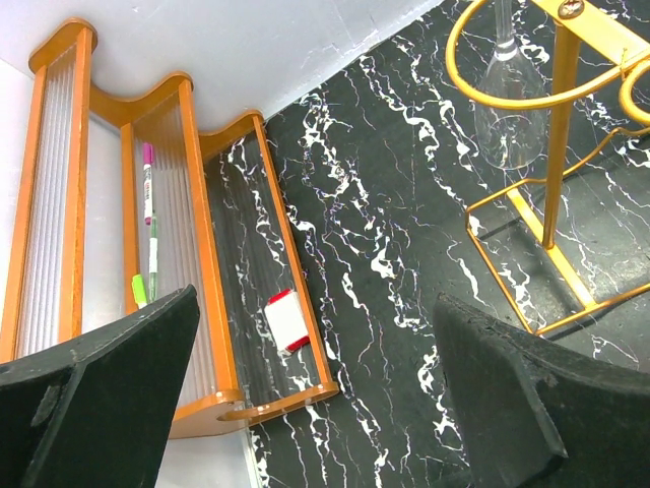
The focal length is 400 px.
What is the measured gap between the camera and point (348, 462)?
1.522ft

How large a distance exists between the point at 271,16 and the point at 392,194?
31.9 cm

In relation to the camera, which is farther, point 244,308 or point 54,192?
point 244,308

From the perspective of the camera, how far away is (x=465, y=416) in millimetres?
114

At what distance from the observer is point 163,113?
615 millimetres

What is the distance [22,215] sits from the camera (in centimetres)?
41.2

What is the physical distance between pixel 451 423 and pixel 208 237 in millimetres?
340

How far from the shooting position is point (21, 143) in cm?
47.9

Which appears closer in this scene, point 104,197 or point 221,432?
point 221,432

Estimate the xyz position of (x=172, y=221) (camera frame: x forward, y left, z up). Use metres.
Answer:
(0.522, 0.191, 0.034)

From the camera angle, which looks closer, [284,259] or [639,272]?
[639,272]

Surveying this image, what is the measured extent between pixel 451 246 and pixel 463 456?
0.767 feet

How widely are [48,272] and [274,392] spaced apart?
1.005 feet

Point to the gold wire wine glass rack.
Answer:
(554, 151)

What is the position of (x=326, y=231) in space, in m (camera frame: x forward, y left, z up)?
(0.577, -0.013, 0.022)

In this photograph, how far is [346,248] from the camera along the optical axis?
553 mm

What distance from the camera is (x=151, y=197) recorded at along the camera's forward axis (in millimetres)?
541

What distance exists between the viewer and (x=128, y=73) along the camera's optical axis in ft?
1.92
